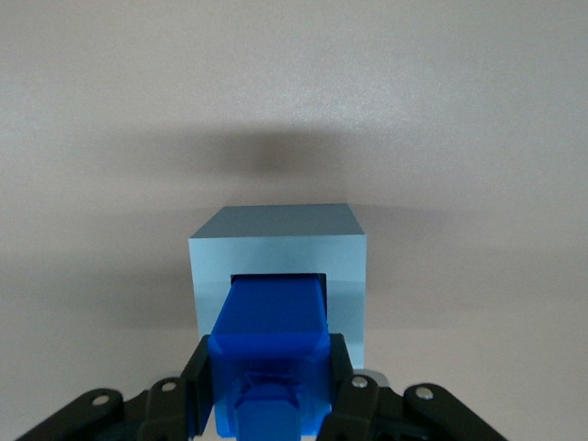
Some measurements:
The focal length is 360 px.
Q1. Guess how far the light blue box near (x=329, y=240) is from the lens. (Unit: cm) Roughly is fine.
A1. 18 centimetres

